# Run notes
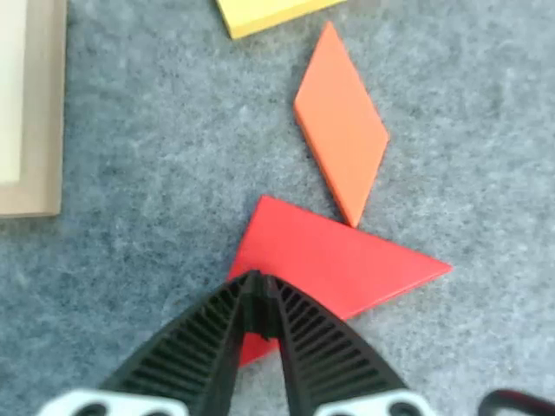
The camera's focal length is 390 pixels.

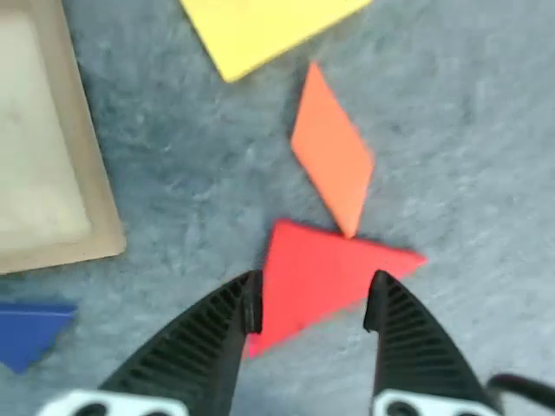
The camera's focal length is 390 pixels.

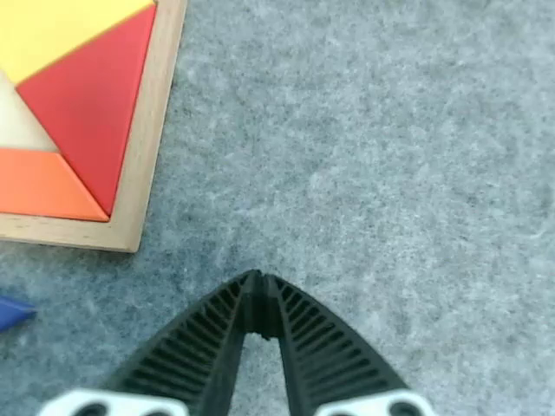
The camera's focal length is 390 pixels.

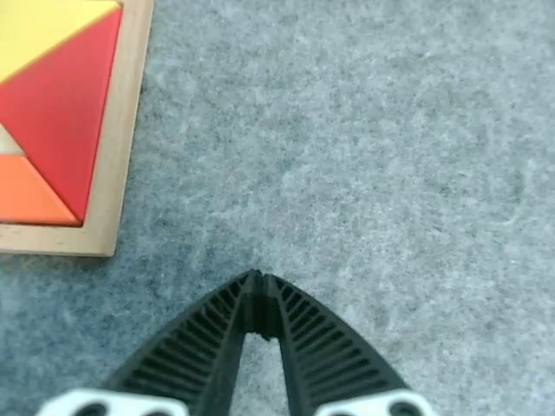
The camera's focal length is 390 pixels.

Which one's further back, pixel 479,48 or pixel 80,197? pixel 479,48
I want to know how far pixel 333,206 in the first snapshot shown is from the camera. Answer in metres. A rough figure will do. 0.14 metres
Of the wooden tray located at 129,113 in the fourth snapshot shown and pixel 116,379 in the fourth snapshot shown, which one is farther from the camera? the wooden tray located at 129,113 in the fourth snapshot shown
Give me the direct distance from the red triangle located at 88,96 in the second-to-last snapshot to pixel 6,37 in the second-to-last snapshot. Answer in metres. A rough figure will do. 0.05 metres
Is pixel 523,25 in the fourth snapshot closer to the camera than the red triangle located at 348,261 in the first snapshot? no
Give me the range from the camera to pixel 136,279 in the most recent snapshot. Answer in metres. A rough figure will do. 0.15 metres
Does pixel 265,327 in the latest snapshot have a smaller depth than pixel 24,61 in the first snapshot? yes
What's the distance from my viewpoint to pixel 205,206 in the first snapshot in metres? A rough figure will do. 0.14 metres
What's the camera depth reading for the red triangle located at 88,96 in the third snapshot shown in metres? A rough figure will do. 0.16 metres
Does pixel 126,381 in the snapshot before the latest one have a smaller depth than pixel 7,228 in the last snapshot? yes
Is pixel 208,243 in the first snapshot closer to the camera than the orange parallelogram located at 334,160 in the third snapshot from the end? yes
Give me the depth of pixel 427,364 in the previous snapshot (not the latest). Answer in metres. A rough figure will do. 0.14 metres
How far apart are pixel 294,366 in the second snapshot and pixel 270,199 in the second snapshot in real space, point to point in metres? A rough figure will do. 0.08 metres
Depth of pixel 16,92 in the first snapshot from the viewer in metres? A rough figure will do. 0.14 metres
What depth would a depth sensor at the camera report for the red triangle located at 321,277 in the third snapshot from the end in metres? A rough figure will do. 0.17 metres
